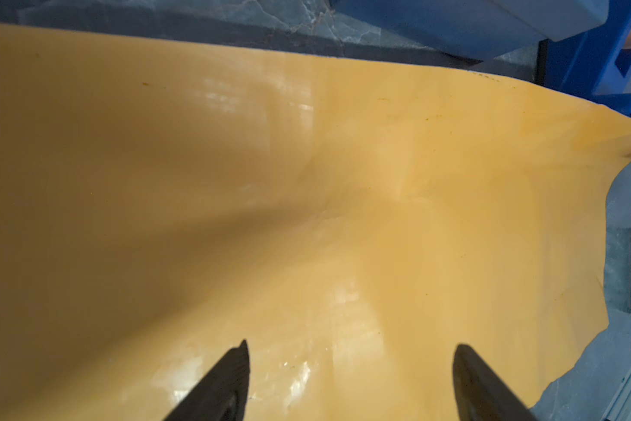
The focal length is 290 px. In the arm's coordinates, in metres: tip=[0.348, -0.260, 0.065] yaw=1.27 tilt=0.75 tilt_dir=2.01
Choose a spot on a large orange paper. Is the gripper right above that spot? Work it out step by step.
Large orange paper: pixel (179, 198)
Spot straight below the gripper: (279, 317)
Offset right in the picture ≈ -0.041 m
Offset up in the picture ≈ 0.052 m
Picture right, in the arm's axes = (cos(yaw), sin(yaw)) = (cos(1.27), sin(1.27)) = (0.296, 0.955)
Picture up, in the arm's axes = (-sin(yaw), cos(yaw)) = (-0.955, 0.296)
Move = offset right × picture right + offset up × picture up = -0.041 × (0.296, 0.955) + 0.052 × (-0.955, 0.296) = (-0.062, -0.024) m
Goal = tip + move = (0.348, -0.260) + (-0.062, -0.024) = (0.286, -0.284) m
Length of the move = √((-0.062)² + (-0.024)²) = 0.066 m
Lined up (within 0.02 m)? 0.066 ≥ 0.02, so no
